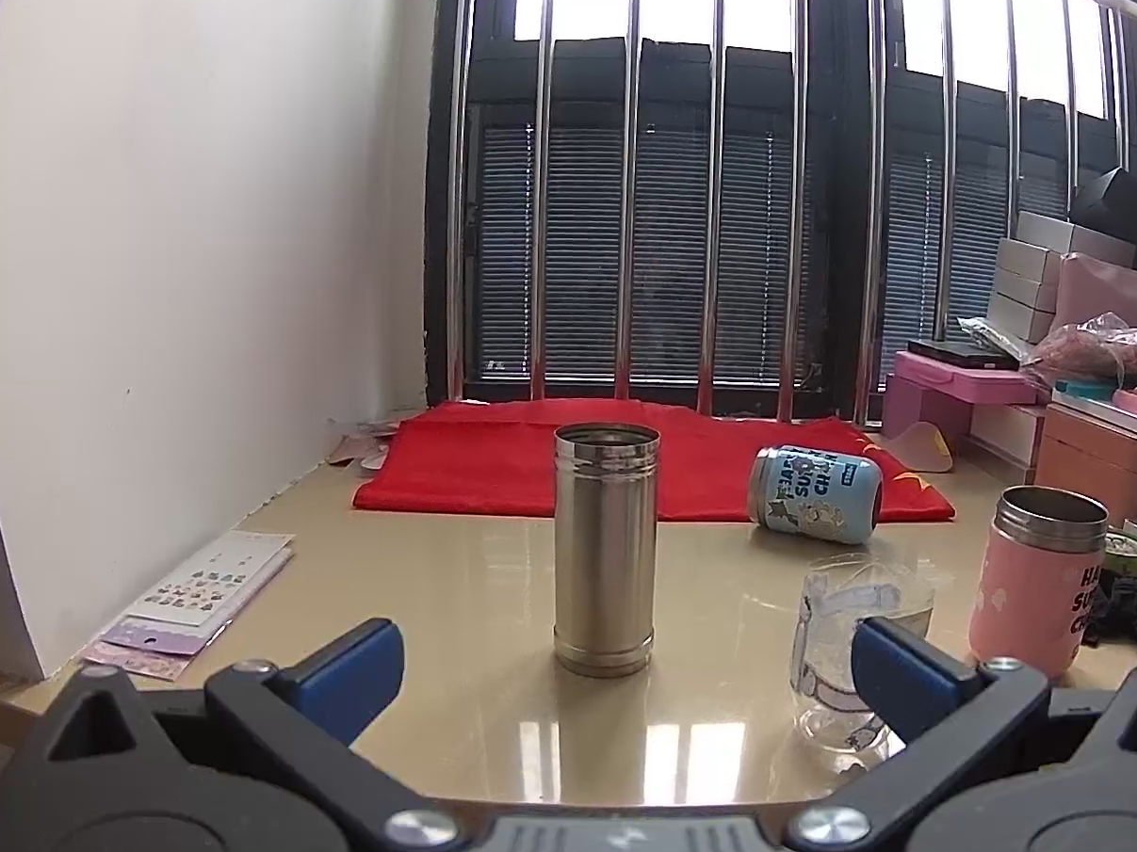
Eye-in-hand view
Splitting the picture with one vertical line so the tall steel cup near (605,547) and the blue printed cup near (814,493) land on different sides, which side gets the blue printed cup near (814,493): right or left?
right
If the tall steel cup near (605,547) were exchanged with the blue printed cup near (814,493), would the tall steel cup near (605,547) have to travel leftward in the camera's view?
no
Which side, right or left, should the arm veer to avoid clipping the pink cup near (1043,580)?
left
